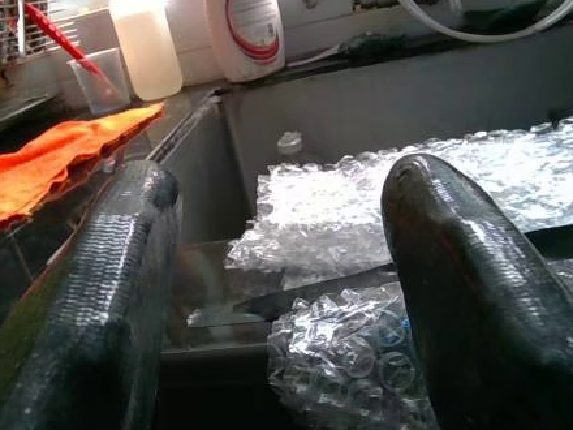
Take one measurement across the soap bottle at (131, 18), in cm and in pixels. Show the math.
Real size ≈ 6.7 cm
Endpoints: (113, 23), (164, 11)
Apparent size = √((164 - 113)² + (23 - 11)²) = 52 px
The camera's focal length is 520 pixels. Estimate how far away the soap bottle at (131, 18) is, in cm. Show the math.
Distance = focal length · real size / apparent size = 520 · 6.7 / 52 = 67.0 cm
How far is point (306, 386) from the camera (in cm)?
14.3
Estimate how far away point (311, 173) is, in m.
0.23
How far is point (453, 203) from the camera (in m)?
0.08
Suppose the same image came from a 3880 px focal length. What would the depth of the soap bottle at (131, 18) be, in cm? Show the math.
Distance = focal length · real size / apparent size = 3880 · 6.7 / 52 = 499.9 cm
